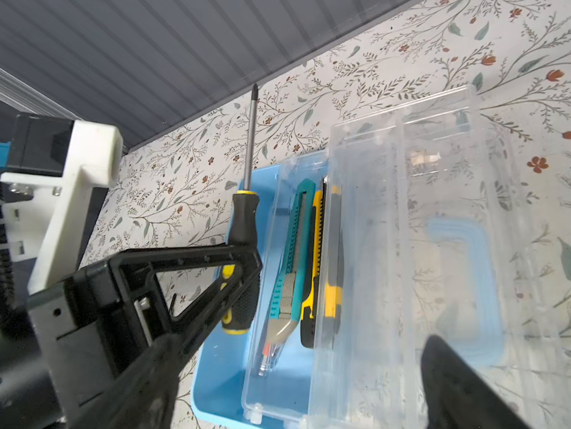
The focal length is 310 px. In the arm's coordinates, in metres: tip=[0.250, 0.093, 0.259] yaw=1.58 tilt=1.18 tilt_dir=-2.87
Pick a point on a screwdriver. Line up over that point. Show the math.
Screwdriver: pixel (243, 227)
Where the gripper would land: (451, 395)
Error right in the image ≈ -0.070 m
Error up in the image ≈ 0.080 m
Image right, in the arm's axes = (cos(yaw), sin(yaw)) = (cos(1.58), sin(1.58)) = (-0.009, 1.000)
Image up, in the arm's axes = (-sin(yaw), cos(yaw)) = (-1.000, -0.009)
Move = error right · image right + error up · image up = -0.070 · (-0.009, 1.000) + 0.080 · (-1.000, -0.009) = (-0.079, -0.071) m
Target = tip + move = (0.250, 0.093) + (-0.079, -0.071) = (0.171, 0.022) m
Distance to move = √((-0.079)² + (-0.071)²) = 0.106 m
Lined up already (within 0.02 m)? 0.106 ≥ 0.02, so no
